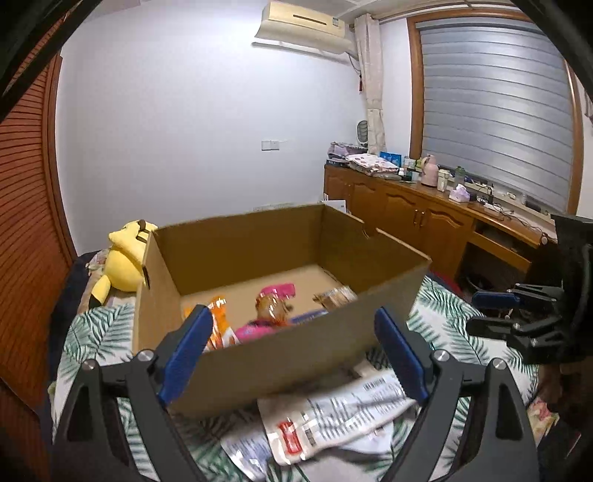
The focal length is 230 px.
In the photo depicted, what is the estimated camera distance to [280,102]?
5.797 feet

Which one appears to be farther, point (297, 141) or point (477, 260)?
point (297, 141)

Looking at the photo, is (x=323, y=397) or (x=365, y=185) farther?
(x=365, y=185)

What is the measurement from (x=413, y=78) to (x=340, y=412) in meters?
2.269

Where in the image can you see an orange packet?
(221, 326)

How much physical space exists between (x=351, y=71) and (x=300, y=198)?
1570mm

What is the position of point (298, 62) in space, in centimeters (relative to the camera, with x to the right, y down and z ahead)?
(3.2, -173.6, 163.2)

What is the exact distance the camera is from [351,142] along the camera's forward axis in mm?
2278

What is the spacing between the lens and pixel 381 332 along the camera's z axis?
10.1 cm

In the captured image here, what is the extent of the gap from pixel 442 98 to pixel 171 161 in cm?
232.8

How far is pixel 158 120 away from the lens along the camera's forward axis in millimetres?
1370

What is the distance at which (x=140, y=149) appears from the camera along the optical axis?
1.400 meters

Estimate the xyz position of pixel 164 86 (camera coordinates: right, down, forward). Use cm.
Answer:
(-103.9, -126.8, 125.1)

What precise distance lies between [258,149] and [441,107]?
5.500ft

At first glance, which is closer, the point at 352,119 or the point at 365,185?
the point at 365,185

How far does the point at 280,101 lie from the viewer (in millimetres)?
1758

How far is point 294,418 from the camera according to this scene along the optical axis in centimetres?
16.2

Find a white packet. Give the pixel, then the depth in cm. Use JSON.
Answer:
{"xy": [333, 419], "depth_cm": 16.2}

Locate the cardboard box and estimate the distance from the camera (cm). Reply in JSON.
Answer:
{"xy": [259, 363], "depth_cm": 15.7}

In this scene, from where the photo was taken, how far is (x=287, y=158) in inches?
81.15

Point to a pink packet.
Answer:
(280, 290)
